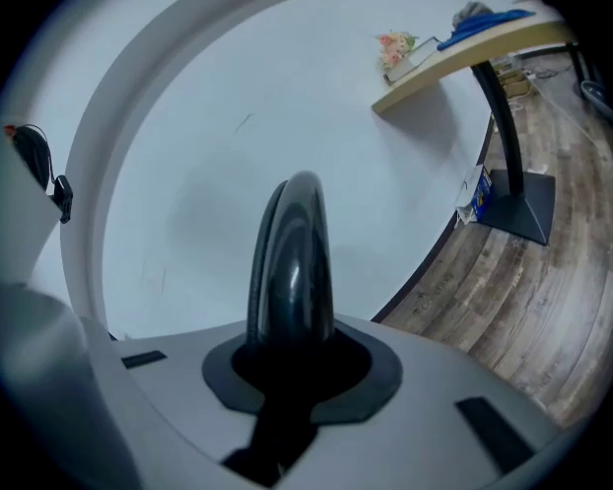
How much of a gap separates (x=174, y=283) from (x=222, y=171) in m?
0.465

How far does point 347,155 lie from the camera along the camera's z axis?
42.6 cm

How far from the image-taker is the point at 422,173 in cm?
48.5

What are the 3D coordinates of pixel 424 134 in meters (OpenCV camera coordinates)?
(0.492, -0.459, 0.431)

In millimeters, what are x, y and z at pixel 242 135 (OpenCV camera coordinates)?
(-188, -322, 358)

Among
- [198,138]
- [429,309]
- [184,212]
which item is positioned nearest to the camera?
[198,138]

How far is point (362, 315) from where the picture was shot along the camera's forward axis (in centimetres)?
67.1

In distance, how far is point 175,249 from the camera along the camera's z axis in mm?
427

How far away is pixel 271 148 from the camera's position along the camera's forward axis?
386 millimetres

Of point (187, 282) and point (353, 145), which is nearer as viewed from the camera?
point (353, 145)

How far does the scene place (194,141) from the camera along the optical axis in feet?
1.090

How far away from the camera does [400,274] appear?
2.069ft

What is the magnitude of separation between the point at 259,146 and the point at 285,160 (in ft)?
0.286

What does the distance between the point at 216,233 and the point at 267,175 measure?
24.7 centimetres

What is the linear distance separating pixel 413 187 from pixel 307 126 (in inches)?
18.26

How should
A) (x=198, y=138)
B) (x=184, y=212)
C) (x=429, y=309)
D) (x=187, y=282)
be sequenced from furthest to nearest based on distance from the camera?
(x=429, y=309) → (x=187, y=282) → (x=184, y=212) → (x=198, y=138)

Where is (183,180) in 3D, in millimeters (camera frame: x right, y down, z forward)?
(-386, -199, 365)

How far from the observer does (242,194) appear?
416mm

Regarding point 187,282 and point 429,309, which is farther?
point 429,309

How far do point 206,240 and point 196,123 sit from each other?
377 mm

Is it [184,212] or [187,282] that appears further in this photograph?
[187,282]

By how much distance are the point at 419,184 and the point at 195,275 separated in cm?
94.8

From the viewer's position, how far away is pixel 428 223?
1.865ft
